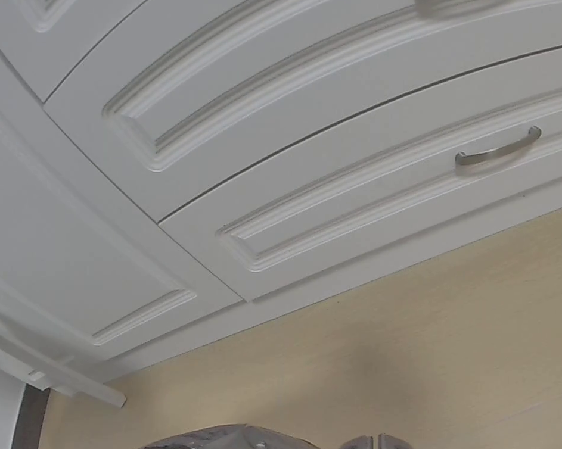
Out of the surface at (x=251, y=137) and the surface at (x=219, y=309), closest to the camera is the surface at (x=251, y=137).
The distance between the lens and the surface at (x=418, y=371) is 32.9 cm.
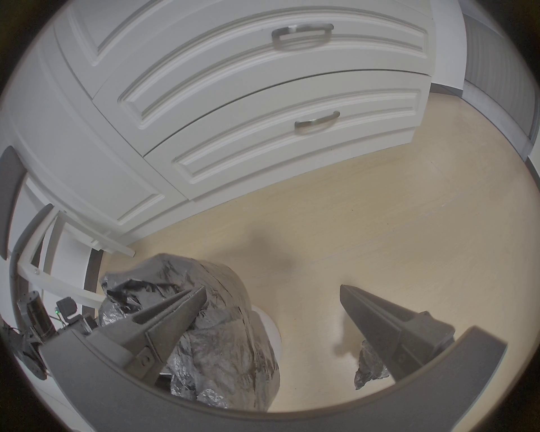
Out of the surface at (x=366, y=214) and the surface at (x=242, y=231), closest to the camera is the surface at (x=366, y=214).
The distance between the lens and the surface at (x=158, y=164) is 28.5 cm.
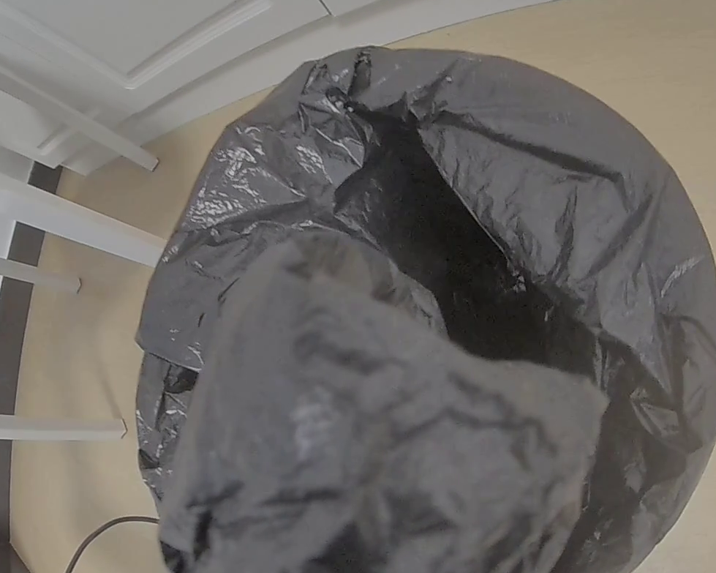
Out of the surface at (x=60, y=536) and the surface at (x=58, y=299), closest to the camera is the surface at (x=60, y=536).
The distance between the lens and the surface at (x=47, y=99) is 42.9 cm.
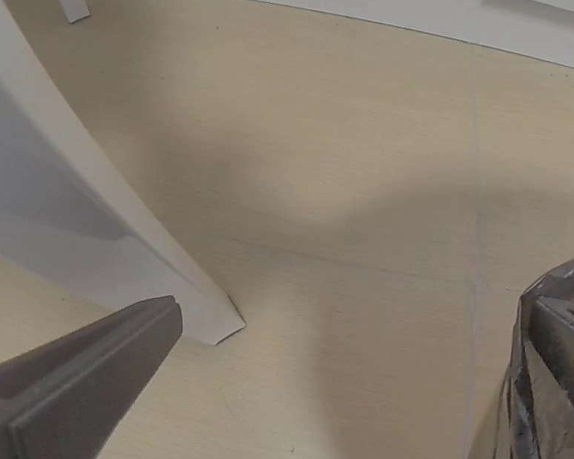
The distance between the lens and the surface at (x=256, y=104) is 32.9 cm.
